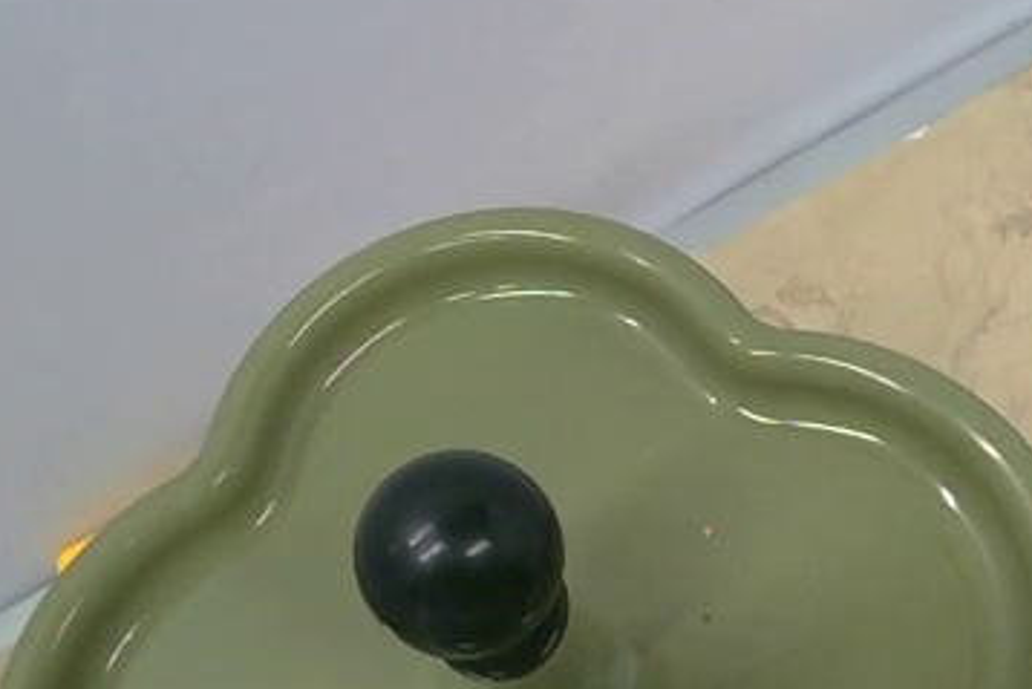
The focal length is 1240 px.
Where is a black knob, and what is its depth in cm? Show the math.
Pixel: (462, 589)
Endpoints: (459, 451), (459, 670)
Size in the image = 670 - 451 = 219 px
Physical size ≈ 3.1 cm
Depth = focal length × physical size / size in the image = 1240 × 3.1 / 219 = 17.6 cm
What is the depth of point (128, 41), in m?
0.383
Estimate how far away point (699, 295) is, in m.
0.254
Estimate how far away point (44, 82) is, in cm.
37.8
